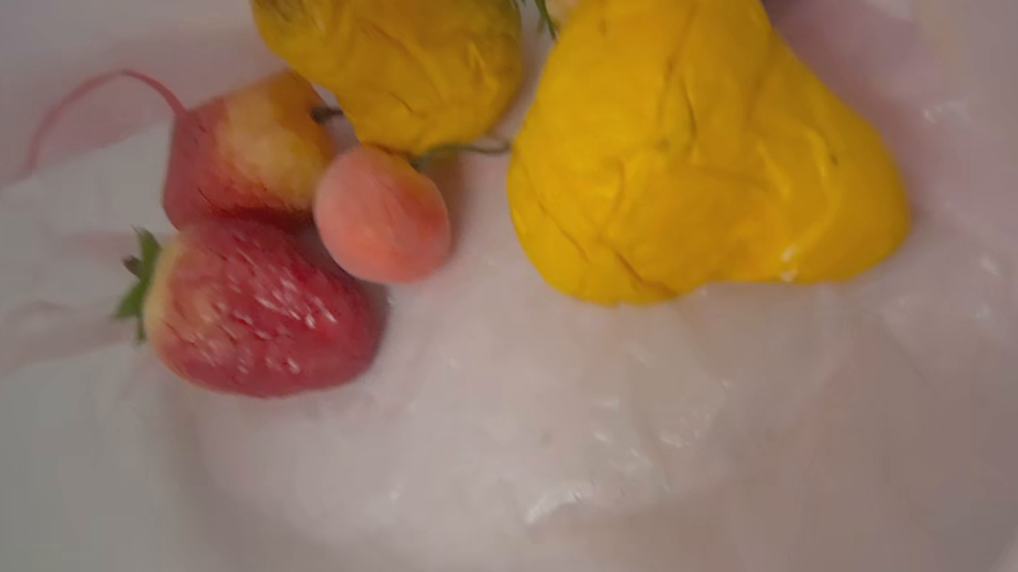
[request] A curtain drawn sideways across the camera's view hides the yellow fruit at 695,168 sooner than the peach-coloured fruit at 377,203. Was it drawn from the right or left?
[a] right
[b] left
[reply] a
[request] When the yellow fruit at 695,168 is dragged toward the photo's centre, which side of it trails, left or right?
[a] right
[b] left
[reply] a
